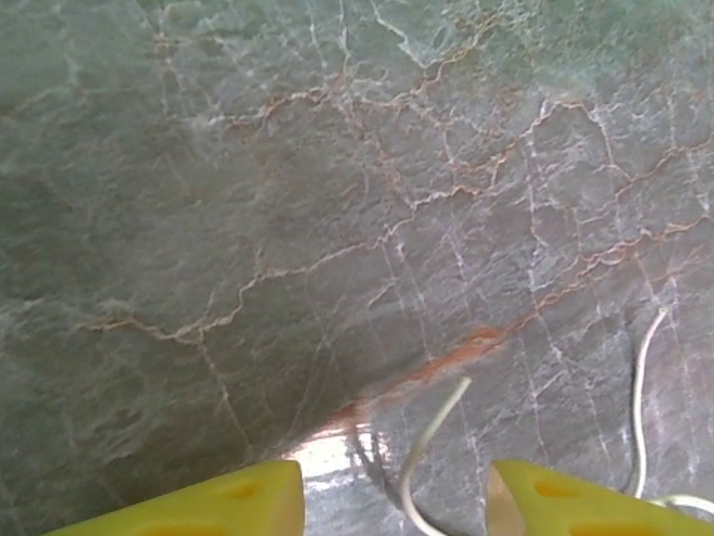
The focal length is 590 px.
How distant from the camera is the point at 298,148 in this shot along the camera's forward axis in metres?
0.10

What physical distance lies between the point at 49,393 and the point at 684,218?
0.14m

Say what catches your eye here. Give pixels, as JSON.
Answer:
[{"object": "white cable", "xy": [417, 453]}]

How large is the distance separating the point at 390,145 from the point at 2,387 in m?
0.07

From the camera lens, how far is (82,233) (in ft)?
0.27

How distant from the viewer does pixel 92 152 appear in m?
0.08

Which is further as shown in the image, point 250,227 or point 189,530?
point 250,227

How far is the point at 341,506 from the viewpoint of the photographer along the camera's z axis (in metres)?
0.11

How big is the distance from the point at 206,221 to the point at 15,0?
1.44 inches

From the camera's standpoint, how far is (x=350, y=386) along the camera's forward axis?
0.11 metres

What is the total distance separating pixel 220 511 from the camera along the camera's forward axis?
7.5 centimetres

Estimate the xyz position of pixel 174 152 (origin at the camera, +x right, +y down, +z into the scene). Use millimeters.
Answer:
(-27, -17, 87)

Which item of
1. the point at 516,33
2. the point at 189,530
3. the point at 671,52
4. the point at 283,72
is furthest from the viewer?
the point at 671,52

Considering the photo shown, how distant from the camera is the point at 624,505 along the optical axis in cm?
7.2

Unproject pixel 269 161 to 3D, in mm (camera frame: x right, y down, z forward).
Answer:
(-14, -17, 94)

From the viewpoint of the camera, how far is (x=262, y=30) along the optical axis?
0.297 feet

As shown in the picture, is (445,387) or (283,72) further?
(445,387)
